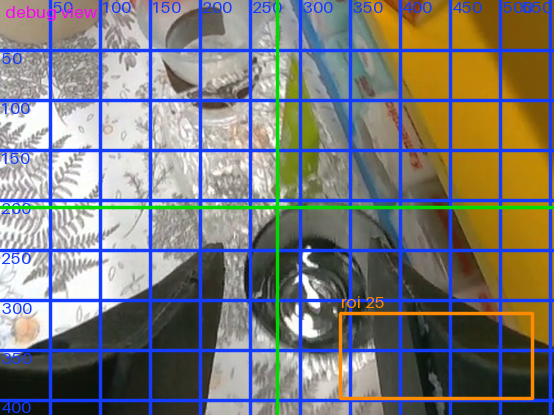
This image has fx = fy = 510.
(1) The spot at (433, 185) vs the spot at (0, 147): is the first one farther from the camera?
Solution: no
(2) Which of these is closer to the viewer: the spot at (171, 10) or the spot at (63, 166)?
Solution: spot at (171, 10)
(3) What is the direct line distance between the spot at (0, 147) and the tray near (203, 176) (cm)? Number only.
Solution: 16.5
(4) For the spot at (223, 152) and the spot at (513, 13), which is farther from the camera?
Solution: spot at (223, 152)
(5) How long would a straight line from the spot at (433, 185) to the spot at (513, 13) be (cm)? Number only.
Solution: 11.3
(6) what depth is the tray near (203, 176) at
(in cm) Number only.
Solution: 39.9
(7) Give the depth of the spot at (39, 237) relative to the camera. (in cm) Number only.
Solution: 38.5
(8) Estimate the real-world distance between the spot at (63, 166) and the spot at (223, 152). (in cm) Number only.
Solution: 12.5
